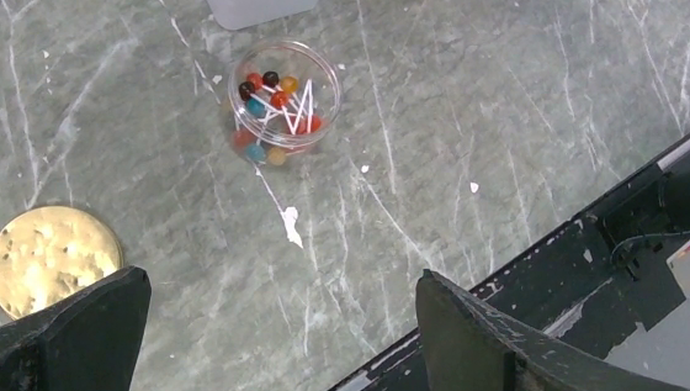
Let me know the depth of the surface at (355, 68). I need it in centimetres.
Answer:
roughly 48.0 centimetres
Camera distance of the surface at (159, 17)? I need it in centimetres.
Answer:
roughly 42.4 centimetres
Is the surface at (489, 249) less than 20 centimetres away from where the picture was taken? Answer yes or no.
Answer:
no
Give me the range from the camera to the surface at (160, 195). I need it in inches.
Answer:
roughly 15.2 inches
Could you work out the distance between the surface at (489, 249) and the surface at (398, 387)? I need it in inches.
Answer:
roughly 5.8 inches
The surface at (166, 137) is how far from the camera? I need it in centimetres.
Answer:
roughly 40.0 centimetres
